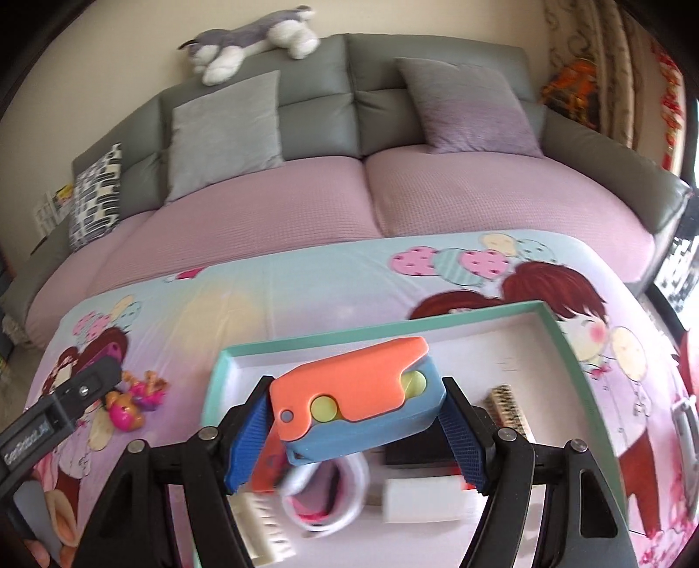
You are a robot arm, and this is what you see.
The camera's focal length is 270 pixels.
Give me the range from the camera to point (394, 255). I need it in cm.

31.8

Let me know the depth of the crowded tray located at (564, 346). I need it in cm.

17.3

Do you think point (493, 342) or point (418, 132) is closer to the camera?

point (493, 342)

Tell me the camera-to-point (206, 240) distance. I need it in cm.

43.4

